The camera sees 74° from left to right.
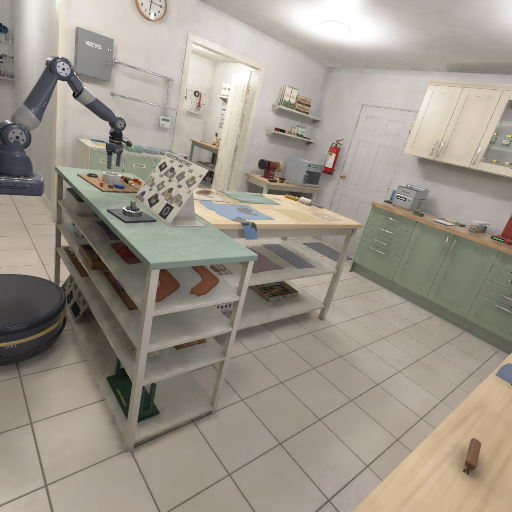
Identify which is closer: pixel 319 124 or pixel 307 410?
pixel 307 410

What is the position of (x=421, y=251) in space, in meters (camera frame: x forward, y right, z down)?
(3.561, 1.743, -0.047)

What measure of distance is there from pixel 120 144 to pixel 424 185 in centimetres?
355.7

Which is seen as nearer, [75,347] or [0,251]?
[75,347]

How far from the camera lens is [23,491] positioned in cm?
119.5

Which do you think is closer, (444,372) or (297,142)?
(444,372)

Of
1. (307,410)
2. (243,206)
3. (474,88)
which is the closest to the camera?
(307,410)

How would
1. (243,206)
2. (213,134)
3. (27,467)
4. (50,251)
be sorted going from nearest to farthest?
1. (27,467)
2. (243,206)
3. (50,251)
4. (213,134)

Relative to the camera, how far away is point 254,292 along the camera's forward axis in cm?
275.8

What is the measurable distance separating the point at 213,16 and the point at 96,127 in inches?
68.71

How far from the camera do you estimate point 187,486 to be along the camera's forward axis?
134.3cm

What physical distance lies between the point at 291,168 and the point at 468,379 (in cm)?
349.9

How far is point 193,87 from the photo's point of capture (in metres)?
6.962

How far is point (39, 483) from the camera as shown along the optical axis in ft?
4.035

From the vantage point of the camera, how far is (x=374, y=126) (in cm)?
451.5

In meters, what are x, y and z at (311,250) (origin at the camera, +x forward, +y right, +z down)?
(4.697, 0.771, -0.076)

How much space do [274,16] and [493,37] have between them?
1974 mm

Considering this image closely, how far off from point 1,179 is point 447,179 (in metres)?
4.115

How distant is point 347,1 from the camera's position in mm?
2662

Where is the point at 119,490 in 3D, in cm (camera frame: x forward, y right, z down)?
(127.1, -51.3, 88.2)

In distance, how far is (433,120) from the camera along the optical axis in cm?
364.5

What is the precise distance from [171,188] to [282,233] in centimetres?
77.8

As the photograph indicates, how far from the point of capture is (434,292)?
11.415 ft
